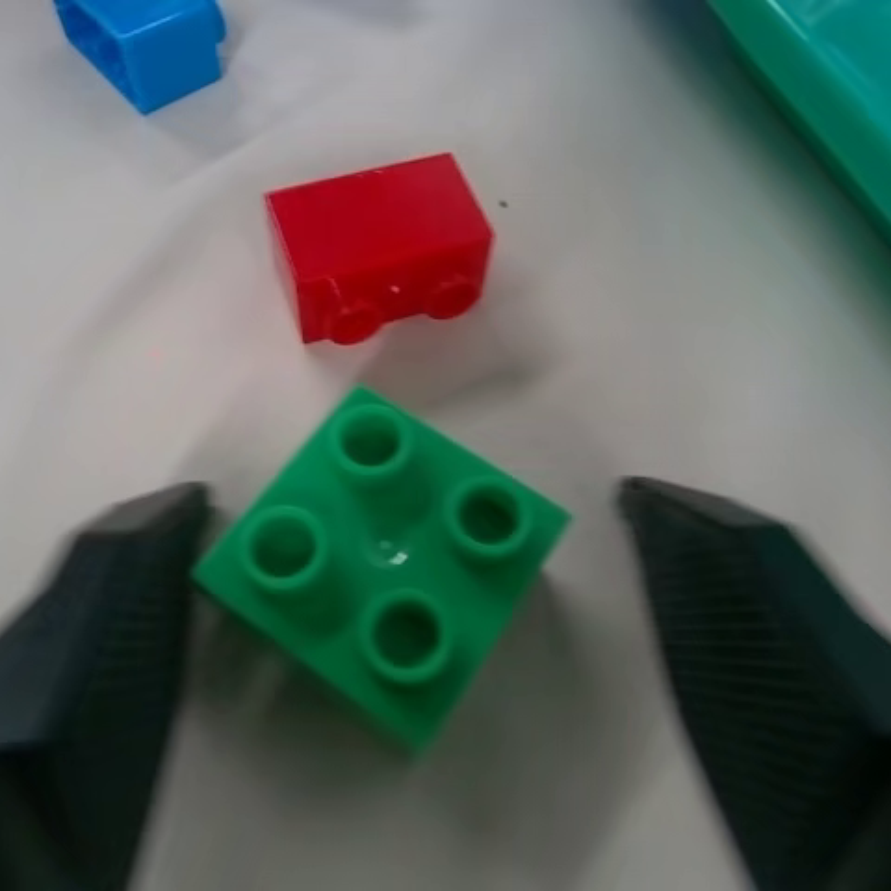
What's the square green studded plastic brick's width? A rough figure will do. Tell me briefly.

The true width of the square green studded plastic brick is 32 mm.

